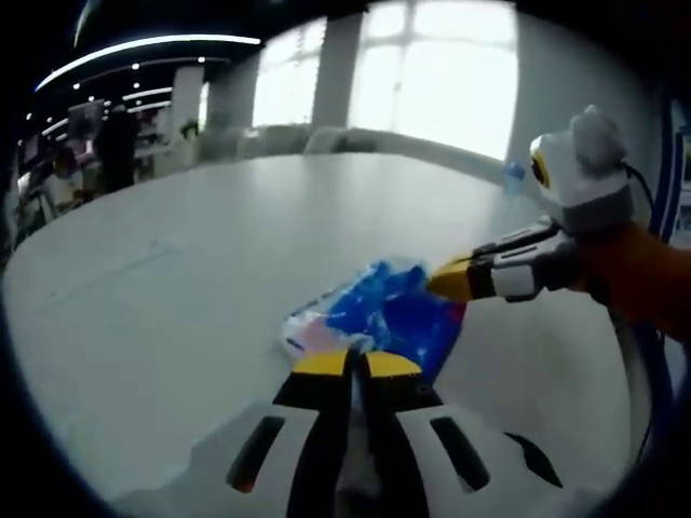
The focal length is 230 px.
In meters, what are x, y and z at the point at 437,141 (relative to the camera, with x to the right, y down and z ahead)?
(0.775, -1.036, 1.860)

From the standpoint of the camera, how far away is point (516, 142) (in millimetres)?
1399

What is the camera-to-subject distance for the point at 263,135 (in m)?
1.981

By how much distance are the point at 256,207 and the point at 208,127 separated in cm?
655.6

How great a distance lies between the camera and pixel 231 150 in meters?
1.789

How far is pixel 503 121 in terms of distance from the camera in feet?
4.579

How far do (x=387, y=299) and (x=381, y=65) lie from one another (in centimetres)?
265.8

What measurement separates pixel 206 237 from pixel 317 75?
3.135m

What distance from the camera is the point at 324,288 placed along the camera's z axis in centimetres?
20.7

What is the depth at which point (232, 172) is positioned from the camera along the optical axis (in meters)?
0.617

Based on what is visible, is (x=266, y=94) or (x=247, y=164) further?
(x=266, y=94)

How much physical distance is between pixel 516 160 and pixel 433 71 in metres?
1.127

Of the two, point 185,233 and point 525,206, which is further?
point 525,206

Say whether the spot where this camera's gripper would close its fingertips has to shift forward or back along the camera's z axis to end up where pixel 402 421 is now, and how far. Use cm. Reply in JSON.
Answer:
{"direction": "back", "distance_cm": 6.8}

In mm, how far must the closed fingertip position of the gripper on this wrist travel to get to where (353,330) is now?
9

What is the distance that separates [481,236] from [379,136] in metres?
2.194

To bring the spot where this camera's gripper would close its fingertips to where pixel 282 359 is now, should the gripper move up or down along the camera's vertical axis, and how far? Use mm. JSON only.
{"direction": "down", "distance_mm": 20}

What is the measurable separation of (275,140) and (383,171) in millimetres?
1730

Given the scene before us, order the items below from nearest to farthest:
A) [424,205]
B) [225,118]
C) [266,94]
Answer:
[424,205] → [266,94] → [225,118]

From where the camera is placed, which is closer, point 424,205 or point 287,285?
point 287,285

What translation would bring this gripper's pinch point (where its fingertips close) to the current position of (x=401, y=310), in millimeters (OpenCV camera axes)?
(35, -10, 31)

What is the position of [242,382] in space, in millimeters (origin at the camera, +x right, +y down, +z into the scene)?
(-70, 81, 113)

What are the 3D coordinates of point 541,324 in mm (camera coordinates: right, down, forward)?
(207, 79, 182)

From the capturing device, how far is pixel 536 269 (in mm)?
116

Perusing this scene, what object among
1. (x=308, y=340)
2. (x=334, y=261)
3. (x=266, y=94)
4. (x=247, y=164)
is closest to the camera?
(x=308, y=340)

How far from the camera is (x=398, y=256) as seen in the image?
0.900 feet

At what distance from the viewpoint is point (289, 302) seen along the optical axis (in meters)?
0.184
